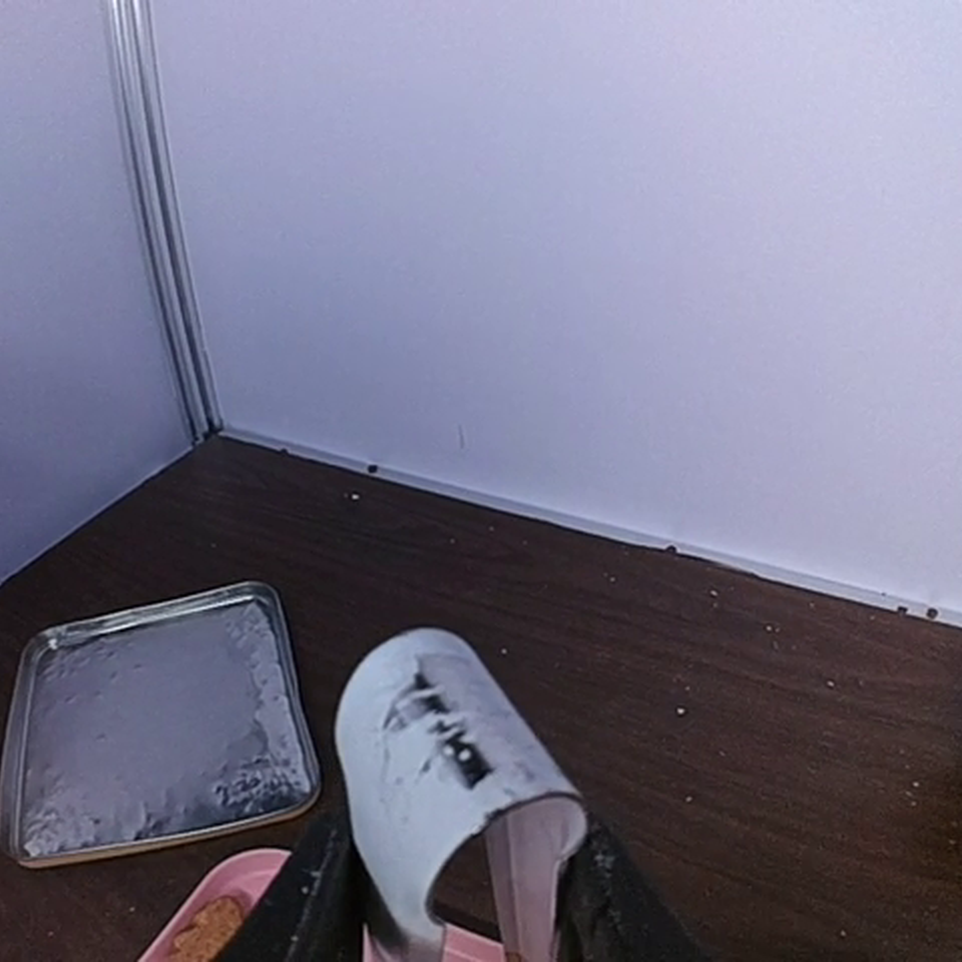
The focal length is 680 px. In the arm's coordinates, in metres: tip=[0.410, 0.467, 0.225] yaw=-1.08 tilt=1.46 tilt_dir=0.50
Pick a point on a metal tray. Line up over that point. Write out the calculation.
Metal tray: at (157, 732)
Going straight down, the gripper lands at: (462, 840)
Gap right in the picture ≈ -0.185 m
Gap up in the picture ≈ 0.173 m
Picture right, in the arm's axes = (cos(yaw), sin(yaw)) = (cos(-1.08), sin(-1.08)) = (0.471, -0.882)
Picture up, in the arm's axes = (-sin(yaw), cos(yaw)) = (0.882, 0.471)
Move = gap right × picture right + gap up × picture up = -0.185 × (0.471, -0.882) + 0.173 × (0.882, 0.471) = (0.065, 0.245) m
Goal = tip + move = (0.410, 0.467) + (0.065, 0.245) = (0.475, 0.712) m
Distance to move = √(0.065² + 0.245²) = 0.253 m
Lined up before moving (within 0.02 m)? 0.253 ≥ 0.02, so no
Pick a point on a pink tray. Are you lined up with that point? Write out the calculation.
Pink tray: at (247, 872)
Going straight down, the gripper lands at: (462, 840)
Gap right in the picture ≈ -0.113 m
Gap up in the picture ≈ 0.090 m, after correcting for the viewing angle (in raw pixels, the point is below the landing spot)
Picture right, in the arm's axes = (cos(yaw), sin(yaw)) = (cos(-1.08), sin(-1.08)) = (0.471, -0.882)
Picture up, in the arm's axes = (-sin(yaw), cos(yaw)) = (0.882, 0.471)
Move = gap right × picture right + gap up × picture up = -0.113 × (0.471, -0.882) + 0.090 × (0.882, 0.471) = (0.026, 0.142) m
Goal = tip + move = (0.410, 0.467) + (0.026, 0.142) = (0.436, 0.609) m
Distance to move = √(0.026² + 0.142²) = 0.144 m
Lined up (within 0.02 m)? 0.144 ≥ 0.02, so no
